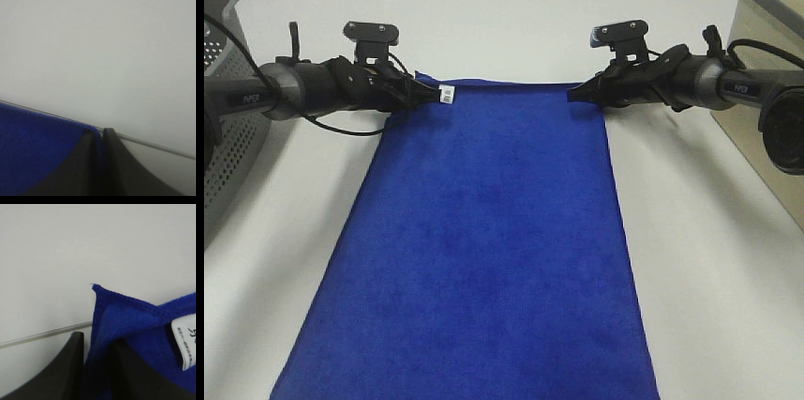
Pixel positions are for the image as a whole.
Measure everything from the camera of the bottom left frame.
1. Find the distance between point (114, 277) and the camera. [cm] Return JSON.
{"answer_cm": 19.0}
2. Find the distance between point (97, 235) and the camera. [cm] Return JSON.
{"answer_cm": 22.5}
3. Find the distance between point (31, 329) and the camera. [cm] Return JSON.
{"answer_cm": 15.4}
